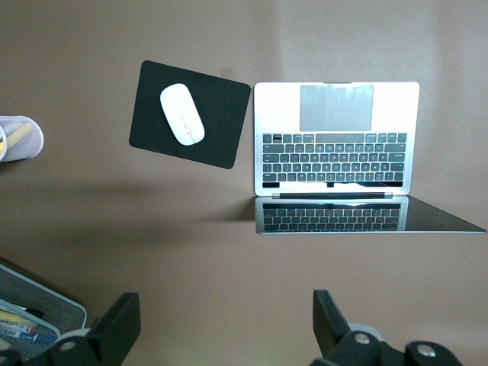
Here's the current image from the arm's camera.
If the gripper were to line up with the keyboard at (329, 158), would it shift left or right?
right
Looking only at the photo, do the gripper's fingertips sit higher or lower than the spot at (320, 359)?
higher
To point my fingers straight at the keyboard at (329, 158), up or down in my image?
up
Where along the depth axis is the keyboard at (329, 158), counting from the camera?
55.9 cm
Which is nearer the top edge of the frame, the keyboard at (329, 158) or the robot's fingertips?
the keyboard at (329, 158)
